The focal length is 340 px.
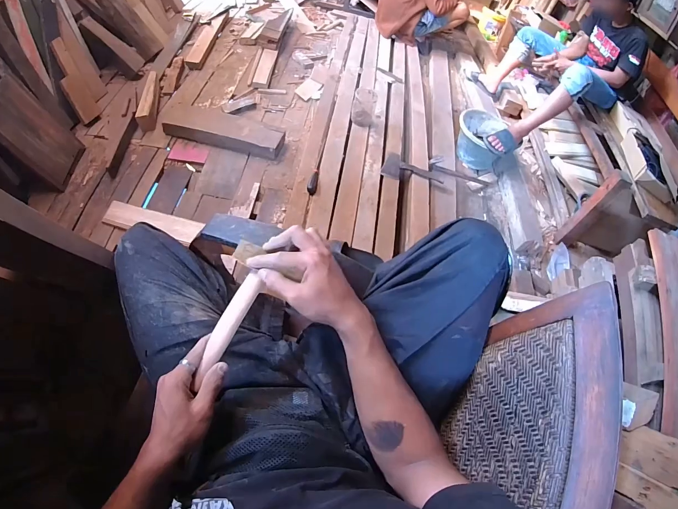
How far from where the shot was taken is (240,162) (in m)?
1.394

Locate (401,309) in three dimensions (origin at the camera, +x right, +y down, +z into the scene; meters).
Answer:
(0.084, 0.075, 0.453)

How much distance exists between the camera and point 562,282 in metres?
1.148

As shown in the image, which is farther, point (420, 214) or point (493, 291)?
point (420, 214)

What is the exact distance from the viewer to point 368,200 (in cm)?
122.6

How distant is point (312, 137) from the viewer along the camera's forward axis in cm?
133.5

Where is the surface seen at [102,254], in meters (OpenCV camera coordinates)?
(-0.450, 0.010, 0.539)

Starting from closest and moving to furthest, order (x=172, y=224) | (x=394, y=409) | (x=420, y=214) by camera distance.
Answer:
(x=394, y=409), (x=172, y=224), (x=420, y=214)

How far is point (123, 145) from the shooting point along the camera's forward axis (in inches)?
50.70

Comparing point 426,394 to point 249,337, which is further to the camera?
point 249,337

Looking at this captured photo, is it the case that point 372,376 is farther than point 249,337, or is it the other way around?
point 249,337

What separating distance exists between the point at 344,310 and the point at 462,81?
2217 millimetres

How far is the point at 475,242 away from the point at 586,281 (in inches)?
31.08

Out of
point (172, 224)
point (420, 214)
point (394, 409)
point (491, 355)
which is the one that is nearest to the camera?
point (394, 409)

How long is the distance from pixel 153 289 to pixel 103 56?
228.8 centimetres

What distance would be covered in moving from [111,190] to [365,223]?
1.090 metres

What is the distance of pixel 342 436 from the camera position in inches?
16.12

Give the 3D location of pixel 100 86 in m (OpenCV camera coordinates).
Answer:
(-1.329, -0.914, 1.383)

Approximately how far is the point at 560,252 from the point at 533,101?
1.214 metres

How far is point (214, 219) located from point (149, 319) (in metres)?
0.203

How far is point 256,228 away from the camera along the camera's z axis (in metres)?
0.536

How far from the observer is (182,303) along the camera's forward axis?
20.16 inches

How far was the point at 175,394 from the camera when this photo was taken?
1.058 ft
